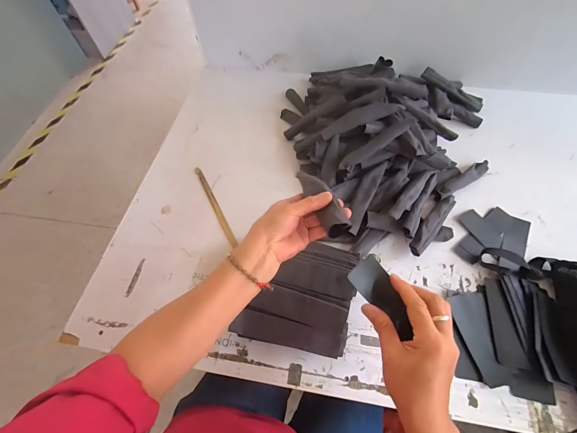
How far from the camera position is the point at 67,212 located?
1.713 metres

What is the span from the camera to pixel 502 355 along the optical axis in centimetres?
48.2

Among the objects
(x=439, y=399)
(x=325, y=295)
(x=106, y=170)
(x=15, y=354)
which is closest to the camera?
(x=439, y=399)

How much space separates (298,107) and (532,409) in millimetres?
811

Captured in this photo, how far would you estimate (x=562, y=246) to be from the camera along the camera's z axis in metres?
0.586

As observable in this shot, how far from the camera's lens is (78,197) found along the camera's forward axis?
5.758ft

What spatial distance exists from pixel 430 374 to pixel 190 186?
23.50 inches

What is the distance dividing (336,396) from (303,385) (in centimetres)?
5.7

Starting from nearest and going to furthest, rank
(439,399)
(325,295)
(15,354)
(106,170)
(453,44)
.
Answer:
1. (439,399)
2. (325,295)
3. (453,44)
4. (15,354)
5. (106,170)

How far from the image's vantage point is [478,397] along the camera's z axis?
461 millimetres

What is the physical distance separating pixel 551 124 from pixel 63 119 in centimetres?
279.1

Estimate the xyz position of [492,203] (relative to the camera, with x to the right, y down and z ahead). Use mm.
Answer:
(472, -29, 649)

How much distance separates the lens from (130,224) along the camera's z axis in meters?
0.633

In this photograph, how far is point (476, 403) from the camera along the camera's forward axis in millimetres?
457

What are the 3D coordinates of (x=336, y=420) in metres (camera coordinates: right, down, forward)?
(0.084, 0.355, 0.488)

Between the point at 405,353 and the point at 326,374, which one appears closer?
the point at 405,353

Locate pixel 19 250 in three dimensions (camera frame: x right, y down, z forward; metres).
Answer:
(-1.536, 0.195, 1.603)

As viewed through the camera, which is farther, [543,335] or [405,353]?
[543,335]

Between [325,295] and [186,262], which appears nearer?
[325,295]

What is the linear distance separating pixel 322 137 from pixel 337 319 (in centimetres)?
39.7

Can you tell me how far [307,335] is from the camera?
1.510ft

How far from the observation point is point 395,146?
616 millimetres

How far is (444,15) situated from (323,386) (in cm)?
97.0
